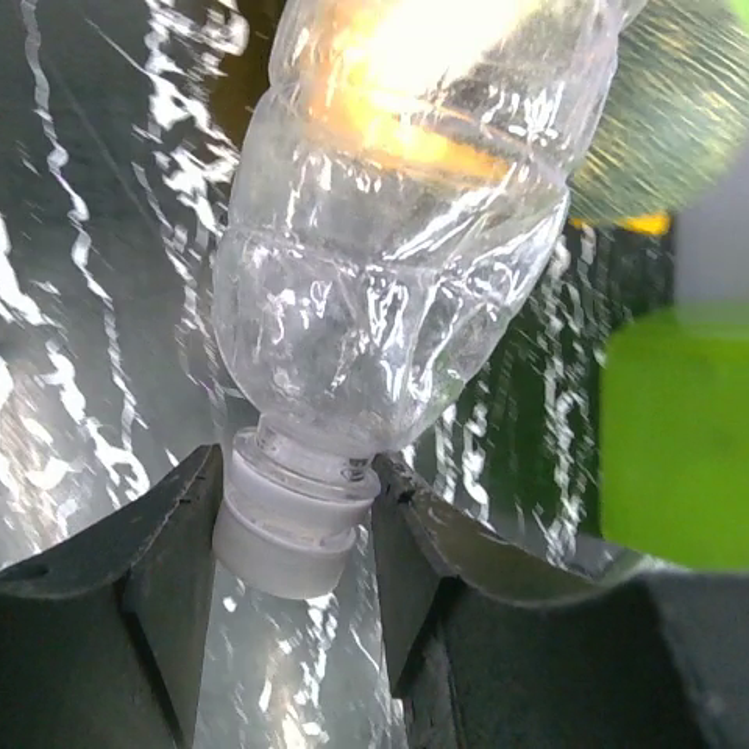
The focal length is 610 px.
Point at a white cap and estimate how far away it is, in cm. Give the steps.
Position in the image: (284, 539)
Opposite edges: (219, 513), (355, 540)
Apparent span = sqrt((355 - 219)^2 + (540 - 513)^2) = 139 px
Real span ≈ 2.8 cm
Depth = focal length * real span / apparent span = 610 * 2.8 / 139 = 12.3 cm
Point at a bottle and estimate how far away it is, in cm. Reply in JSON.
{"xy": [342, 347], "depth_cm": 9.6}
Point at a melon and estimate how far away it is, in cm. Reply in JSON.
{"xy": [679, 116], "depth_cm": 26.7}
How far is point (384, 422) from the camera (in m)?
0.103
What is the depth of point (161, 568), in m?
0.081
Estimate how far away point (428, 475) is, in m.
0.443
